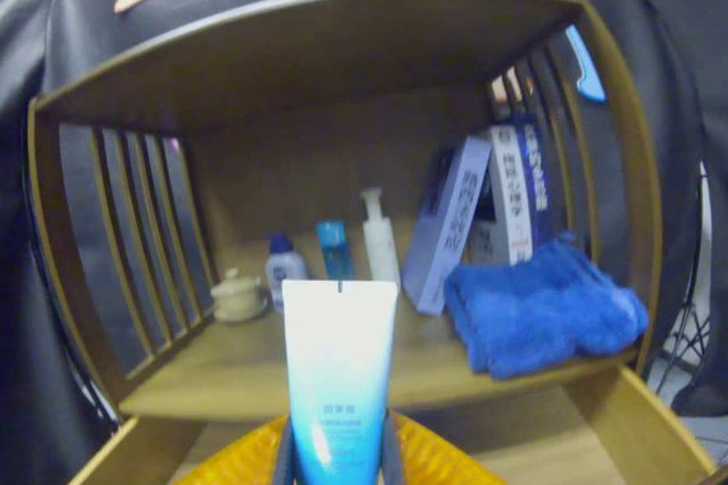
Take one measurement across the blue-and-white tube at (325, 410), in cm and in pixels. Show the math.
Physical size ~ 3.4 cm
Opposite edges: (289, 410), (386, 410)
Apparent size = 386 - 289 = 97 px
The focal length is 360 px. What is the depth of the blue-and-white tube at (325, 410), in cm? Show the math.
Distance = focal length * physical size / apparent size = 360 * 3.4 / 97 = 12.6 cm
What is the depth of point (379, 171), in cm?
56.6
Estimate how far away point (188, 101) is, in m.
0.382
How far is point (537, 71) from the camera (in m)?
0.317
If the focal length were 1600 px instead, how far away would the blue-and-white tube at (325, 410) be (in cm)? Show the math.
Distance = focal length * physical size / apparent size = 1600 * 3.4 / 97 = 56.1 cm
